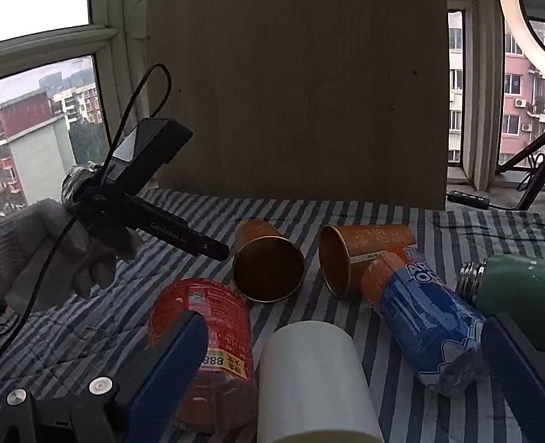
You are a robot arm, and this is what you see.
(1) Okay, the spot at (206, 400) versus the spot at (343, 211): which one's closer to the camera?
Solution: The spot at (206, 400) sits closer.
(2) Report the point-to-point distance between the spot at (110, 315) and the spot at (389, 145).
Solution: roughly 17.6 inches
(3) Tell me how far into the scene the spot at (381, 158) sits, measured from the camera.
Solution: Approximately 19.7 inches.
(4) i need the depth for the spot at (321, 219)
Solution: I'd say 19.2 inches.
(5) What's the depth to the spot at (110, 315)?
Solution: Somewhere near 14.6 inches.
